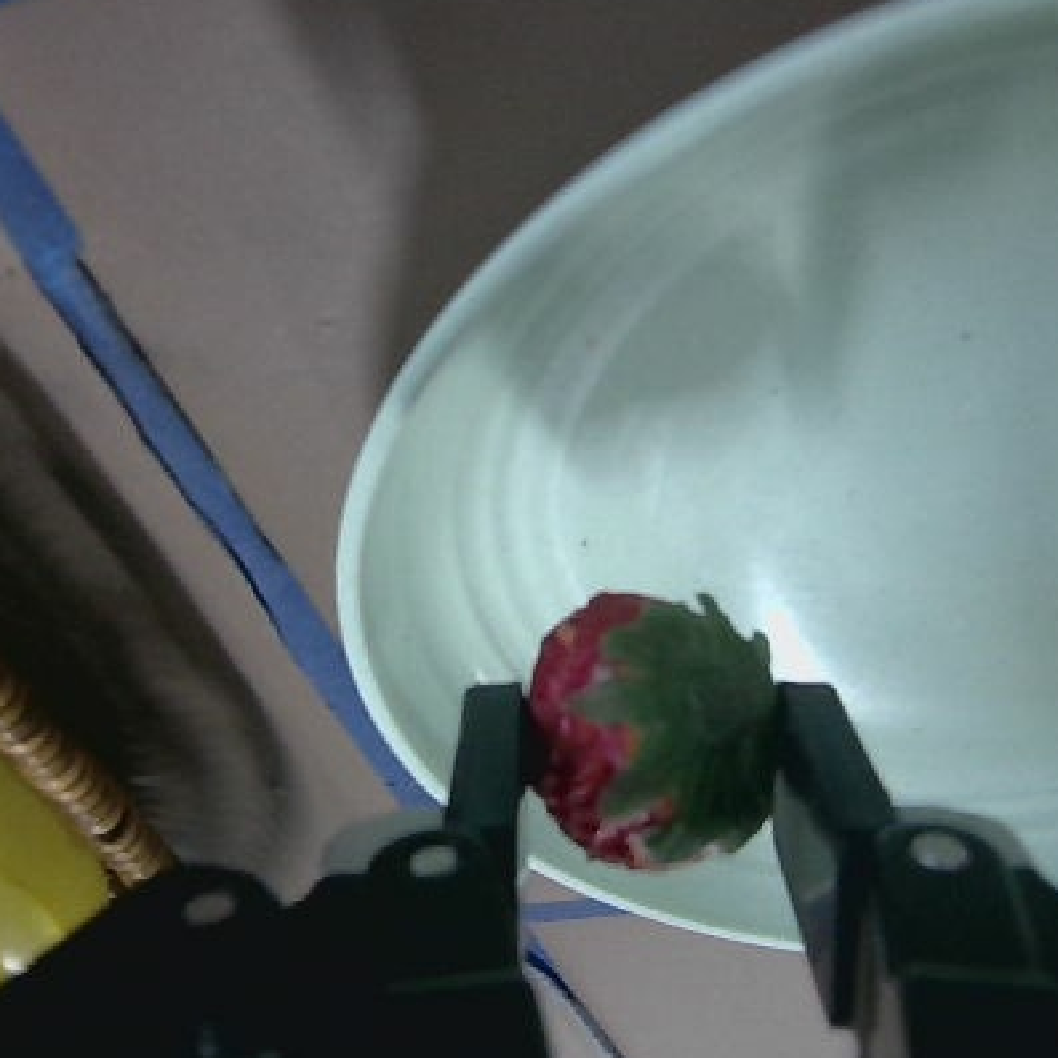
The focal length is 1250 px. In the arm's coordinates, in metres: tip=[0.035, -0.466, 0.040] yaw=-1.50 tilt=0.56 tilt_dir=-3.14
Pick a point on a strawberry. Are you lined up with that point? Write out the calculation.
Strawberry: at (654, 696)
Spot straight below the gripper: (654, 538)
Gap right in the image ≈ -0.001 m
Gap up in the image ≈ 0.024 m (measured in the arm's xy plane; from this camera angle, the point appears below the landing spot)
Image right, in the arm's axes = (cos(yaw), sin(yaw)) = (cos(-1.50), sin(-1.50)) = (0.071, -0.997)
Image up, in the arm's axes = (-sin(yaw), cos(yaw)) = (0.997, 0.071)
Move = gap right × image right + gap up × image up = -0.001 × (0.071, -0.997) + 0.024 × (0.997, 0.071) = (0.024, 0.003) m
New position = tip + move = (0.035, -0.466) + (0.024, 0.003) = (0.059, -0.463) m
Length of the move = √(0.024² + 0.003²) = 0.024 m
Lined up (within 0.02 m)? 0.024 ≥ 0.02, so no
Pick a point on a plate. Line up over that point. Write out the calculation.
Plate: at (960, 350)
Spot straight below the gripper: (654, 538)
Gap right in the image ≈ 0.038 m
Gap up in the image ≈ 0.035 m
Image right, in the arm's axes = (cos(yaw), sin(yaw)) = (cos(-1.50), sin(-1.50)) = (0.071, -0.997)
Image up, in the arm's axes = (-sin(yaw), cos(yaw)) = (0.997, 0.071)
Move = gap right × image right + gap up × image up = 0.038 × (0.071, -0.997) + 0.035 × (0.997, 0.071) = (0.038, -0.035) m
New position = tip + move = (0.035, -0.466) + (0.038, -0.035) = (0.073, -0.501) m
Length of the move = √(0.038² + (-0.035)²) = 0.052 m
Lined up before the move (within 0.02 m)? 0.052 ≥ 0.02, so no
